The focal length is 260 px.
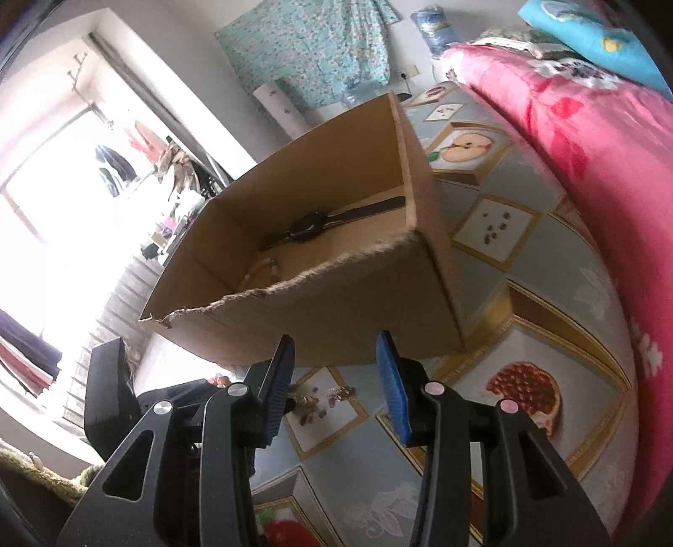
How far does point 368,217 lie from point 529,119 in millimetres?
288

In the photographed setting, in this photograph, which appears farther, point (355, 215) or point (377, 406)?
point (355, 215)

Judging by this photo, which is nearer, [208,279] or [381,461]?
[381,461]

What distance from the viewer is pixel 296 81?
5.290 feet

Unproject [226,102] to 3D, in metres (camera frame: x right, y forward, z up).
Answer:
(-0.800, 1.471, 1.310)

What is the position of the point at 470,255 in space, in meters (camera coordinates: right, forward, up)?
(0.110, 0.188, 0.019)

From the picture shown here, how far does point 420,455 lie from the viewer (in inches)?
4.97

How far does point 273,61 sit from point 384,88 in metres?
0.902

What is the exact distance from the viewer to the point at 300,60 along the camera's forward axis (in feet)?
4.774

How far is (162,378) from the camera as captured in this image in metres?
1.385

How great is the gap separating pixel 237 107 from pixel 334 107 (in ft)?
2.529

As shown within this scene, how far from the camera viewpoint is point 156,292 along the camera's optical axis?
256 millimetres

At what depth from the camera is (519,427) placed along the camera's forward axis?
5.1 centimetres

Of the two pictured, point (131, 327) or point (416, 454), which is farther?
point (131, 327)

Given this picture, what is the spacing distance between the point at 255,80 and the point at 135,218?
174.7 cm

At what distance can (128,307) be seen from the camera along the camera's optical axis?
6.139ft

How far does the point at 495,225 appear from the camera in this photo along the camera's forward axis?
18.5 cm

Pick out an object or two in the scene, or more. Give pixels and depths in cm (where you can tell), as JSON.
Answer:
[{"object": "bright window", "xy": [55, 202]}, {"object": "beaded bracelet", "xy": [263, 274]}, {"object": "black watch", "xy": [311, 224], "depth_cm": 32.4}, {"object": "pink quilt", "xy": [589, 139]}]
